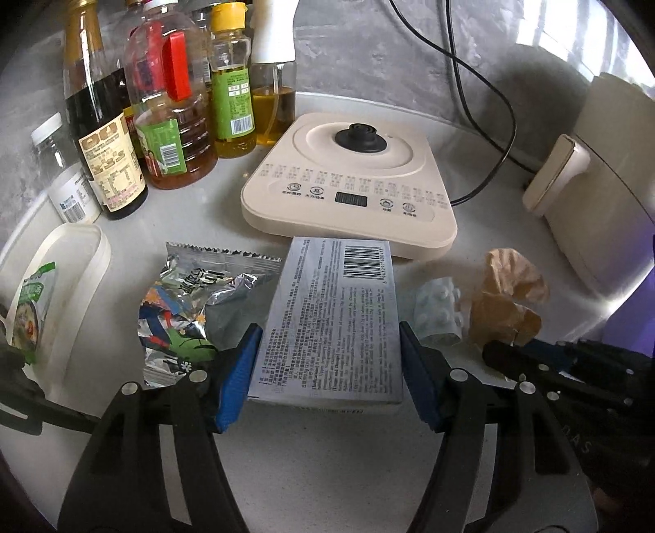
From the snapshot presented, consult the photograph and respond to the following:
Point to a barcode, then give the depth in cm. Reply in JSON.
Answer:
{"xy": [364, 262], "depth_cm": 14.4}

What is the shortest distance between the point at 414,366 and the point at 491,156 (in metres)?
0.355

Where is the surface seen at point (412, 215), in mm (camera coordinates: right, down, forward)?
(64, -36, 179)

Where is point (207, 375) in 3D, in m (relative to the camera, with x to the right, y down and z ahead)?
(-0.042, 0.039, 0.075)

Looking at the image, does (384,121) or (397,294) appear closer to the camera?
(397,294)

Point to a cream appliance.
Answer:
[606, 172]

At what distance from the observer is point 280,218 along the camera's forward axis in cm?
16.7

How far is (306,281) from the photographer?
13.4cm

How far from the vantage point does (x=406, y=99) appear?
0.280 m

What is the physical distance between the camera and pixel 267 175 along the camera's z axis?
0.196 meters

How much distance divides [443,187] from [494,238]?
7.7 centimetres

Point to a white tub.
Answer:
(82, 267)

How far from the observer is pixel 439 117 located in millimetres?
287

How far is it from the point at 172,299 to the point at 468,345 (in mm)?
181

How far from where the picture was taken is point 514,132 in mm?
205

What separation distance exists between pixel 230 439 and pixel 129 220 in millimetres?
221

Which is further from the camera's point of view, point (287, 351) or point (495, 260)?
point (495, 260)

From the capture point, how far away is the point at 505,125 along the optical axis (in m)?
0.261

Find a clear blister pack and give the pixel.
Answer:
[436, 308]

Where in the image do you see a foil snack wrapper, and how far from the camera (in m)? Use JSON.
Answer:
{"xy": [184, 312], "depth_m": 0.102}

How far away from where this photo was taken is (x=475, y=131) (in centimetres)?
28.2

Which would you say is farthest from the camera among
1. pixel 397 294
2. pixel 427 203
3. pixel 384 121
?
pixel 384 121
